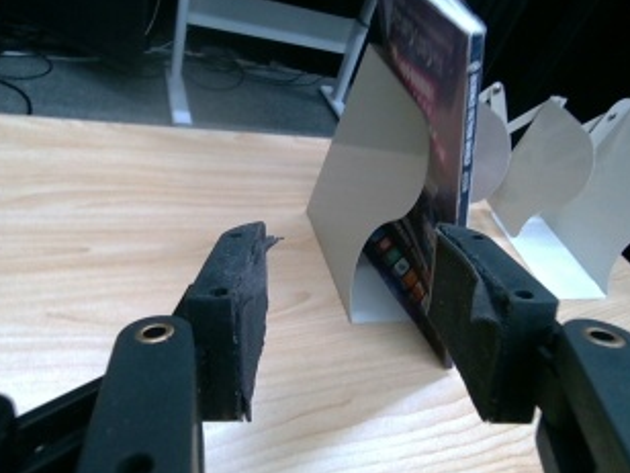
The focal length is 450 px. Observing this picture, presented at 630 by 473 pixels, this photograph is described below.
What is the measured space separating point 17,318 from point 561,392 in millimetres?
314

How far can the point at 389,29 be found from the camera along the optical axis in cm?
30.0

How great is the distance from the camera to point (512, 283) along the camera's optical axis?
0.077 m

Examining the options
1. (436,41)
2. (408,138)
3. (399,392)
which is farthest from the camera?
(399,392)

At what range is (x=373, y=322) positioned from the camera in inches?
14.57

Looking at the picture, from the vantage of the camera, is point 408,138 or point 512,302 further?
point 408,138

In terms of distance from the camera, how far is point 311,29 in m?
1.871

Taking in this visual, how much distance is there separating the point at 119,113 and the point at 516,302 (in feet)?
5.588

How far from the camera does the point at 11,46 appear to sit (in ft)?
5.383

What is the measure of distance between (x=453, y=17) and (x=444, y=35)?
0.013m

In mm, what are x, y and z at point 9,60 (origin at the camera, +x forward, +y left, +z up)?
(1572, 1109, 637)

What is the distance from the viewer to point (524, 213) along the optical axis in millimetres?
487

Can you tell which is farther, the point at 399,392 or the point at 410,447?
the point at 399,392

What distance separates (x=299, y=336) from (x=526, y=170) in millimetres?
318

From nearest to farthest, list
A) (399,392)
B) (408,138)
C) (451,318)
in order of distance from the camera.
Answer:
(451,318), (408,138), (399,392)

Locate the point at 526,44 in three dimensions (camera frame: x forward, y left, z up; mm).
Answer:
(1440, -685, 623)

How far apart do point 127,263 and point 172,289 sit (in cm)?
4.1

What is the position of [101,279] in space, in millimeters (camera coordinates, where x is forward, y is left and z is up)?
(319, 156, -31)

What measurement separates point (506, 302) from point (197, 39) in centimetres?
228.6

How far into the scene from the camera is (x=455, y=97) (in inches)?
8.24

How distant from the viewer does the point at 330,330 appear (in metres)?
0.351

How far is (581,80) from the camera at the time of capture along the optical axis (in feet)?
4.572

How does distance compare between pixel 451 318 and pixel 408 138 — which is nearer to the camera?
pixel 451 318
